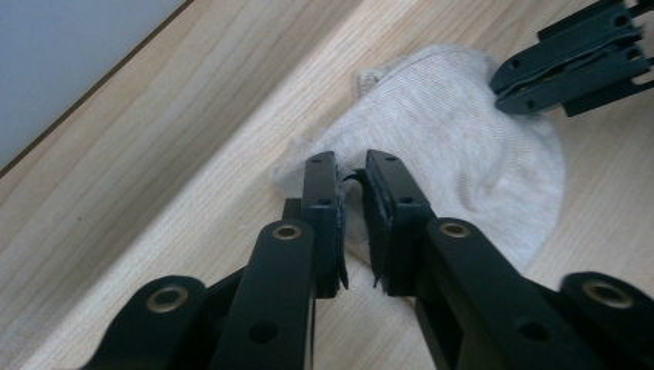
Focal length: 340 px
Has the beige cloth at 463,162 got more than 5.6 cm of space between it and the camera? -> yes
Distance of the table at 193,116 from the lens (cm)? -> ~11.8 cm
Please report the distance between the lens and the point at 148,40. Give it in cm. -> ~11.7 cm
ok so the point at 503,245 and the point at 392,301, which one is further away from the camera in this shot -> the point at 392,301
